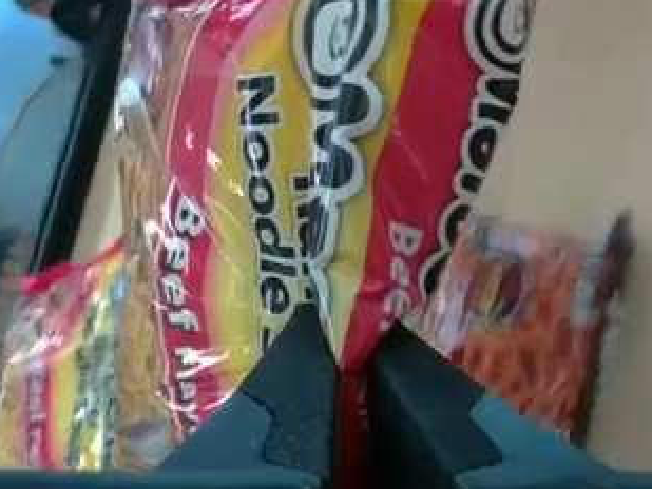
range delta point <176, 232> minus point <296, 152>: 1.2 in.
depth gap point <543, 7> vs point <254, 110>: 6.3 in.
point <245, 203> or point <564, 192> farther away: Point <564, 192>.
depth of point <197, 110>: 5.2 in.
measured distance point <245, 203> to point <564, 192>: 6.3 in.
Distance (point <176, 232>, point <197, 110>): 1.0 in.
